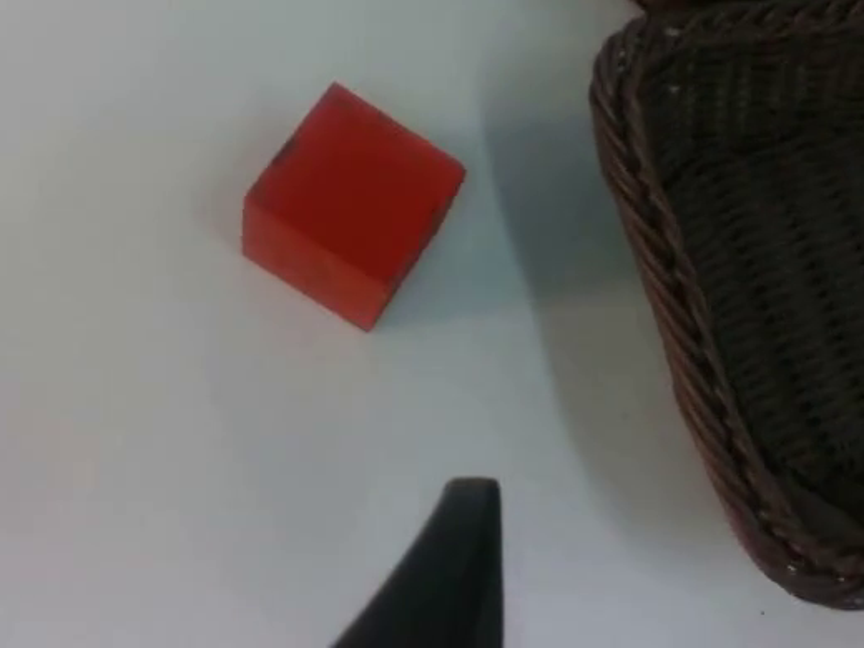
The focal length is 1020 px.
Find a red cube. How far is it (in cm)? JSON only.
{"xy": [356, 191], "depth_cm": 30.4}
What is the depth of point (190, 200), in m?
0.341
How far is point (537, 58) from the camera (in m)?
0.396
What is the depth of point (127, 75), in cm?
35.1
